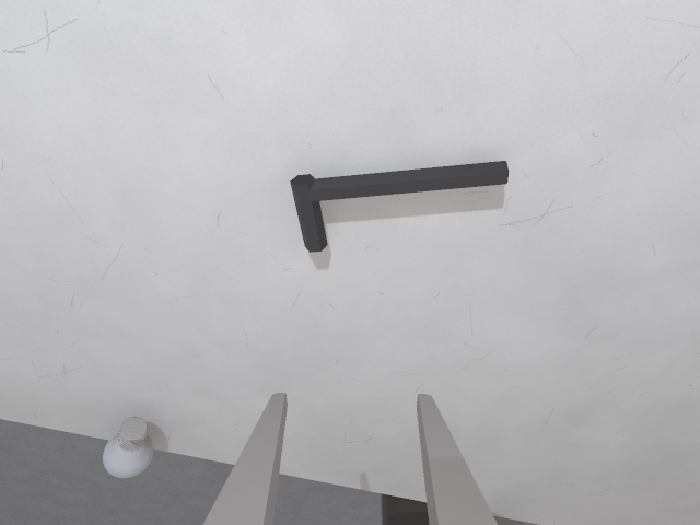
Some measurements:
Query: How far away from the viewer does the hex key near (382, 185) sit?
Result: The hex key near (382, 185) sits about 15 cm away.
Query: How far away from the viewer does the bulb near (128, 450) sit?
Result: The bulb near (128, 450) sits about 25 cm away.
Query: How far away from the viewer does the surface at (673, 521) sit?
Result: The surface at (673, 521) sits about 34 cm away.
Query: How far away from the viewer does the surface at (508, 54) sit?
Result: The surface at (508, 54) sits about 13 cm away.
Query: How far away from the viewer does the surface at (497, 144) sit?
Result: The surface at (497, 144) sits about 15 cm away.
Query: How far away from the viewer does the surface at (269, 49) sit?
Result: The surface at (269, 49) sits about 13 cm away.
